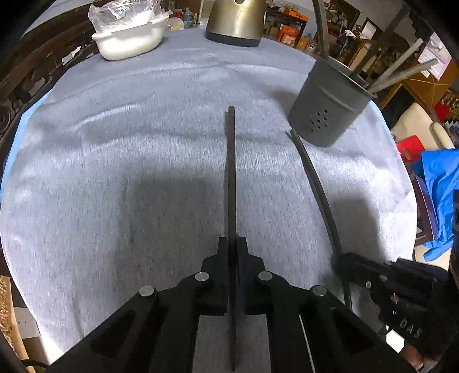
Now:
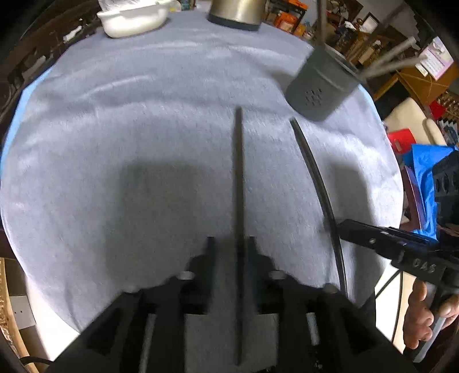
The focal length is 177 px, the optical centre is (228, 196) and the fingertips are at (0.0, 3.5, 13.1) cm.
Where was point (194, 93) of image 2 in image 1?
[185, 125]
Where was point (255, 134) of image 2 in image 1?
[252, 171]
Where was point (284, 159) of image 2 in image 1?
[287, 200]
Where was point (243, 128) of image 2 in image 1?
[237, 164]
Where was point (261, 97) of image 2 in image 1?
[261, 124]
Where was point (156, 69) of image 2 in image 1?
[147, 96]
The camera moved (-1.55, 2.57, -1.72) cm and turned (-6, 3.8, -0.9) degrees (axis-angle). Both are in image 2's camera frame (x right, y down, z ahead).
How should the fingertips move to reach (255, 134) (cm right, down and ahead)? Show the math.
In image 1: (252, 171)
Lens distortion: too large to triangulate
Depth ≈ 17.3 cm
Right of the camera ≈ 2.7 cm
Down from the camera ≈ -6.4 cm
From the fingertips = (right, down, depth) - fingertips = (2.7, -6.4, 17.3) - (0.0, 3.5, 13.1) = (2.7, -9.9, 4.2) cm
Is that point where the fingertips would close? no
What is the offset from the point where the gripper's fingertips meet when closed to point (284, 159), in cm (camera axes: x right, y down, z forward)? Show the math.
In image 1: (287, 200)
Lens distortion: too large to triangulate
Depth ≈ 17.3 cm
Right of the camera ≈ 5.7 cm
Down from the camera ≈ -3.8 cm
From the fingertips = (right, down, depth) - fingertips = (5.7, -3.8, 17.3) - (0.0, 3.5, 13.1) = (5.7, -7.3, 4.2) cm
Is that point where the fingertips would close? no
